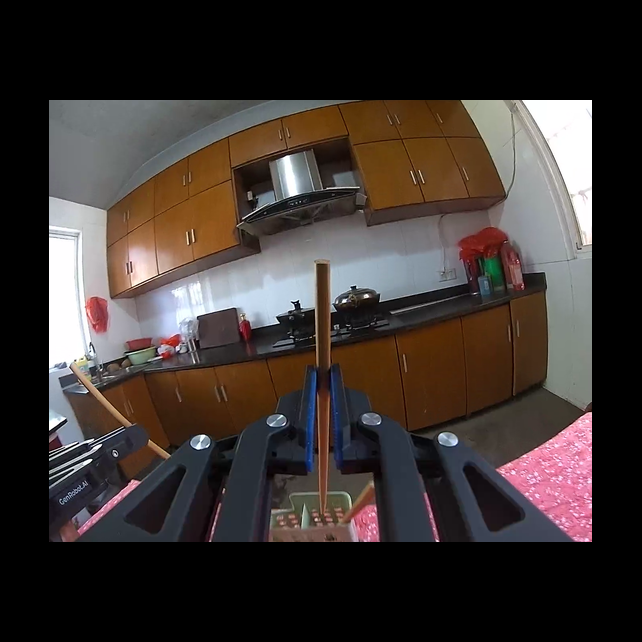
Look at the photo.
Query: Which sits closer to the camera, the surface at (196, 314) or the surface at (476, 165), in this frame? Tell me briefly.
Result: The surface at (476, 165) is nearer.
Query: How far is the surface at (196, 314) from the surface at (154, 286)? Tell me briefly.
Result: ~1.8 ft
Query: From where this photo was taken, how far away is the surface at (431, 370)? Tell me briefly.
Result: That's 4.3 ft.
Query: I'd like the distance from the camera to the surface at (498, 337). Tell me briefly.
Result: 4.1 ft or so.
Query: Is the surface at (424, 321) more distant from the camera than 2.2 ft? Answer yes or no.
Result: yes
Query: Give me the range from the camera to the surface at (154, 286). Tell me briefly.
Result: 6.5 ft from the camera.
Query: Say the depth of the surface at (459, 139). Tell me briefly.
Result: The depth is 4.2 ft.
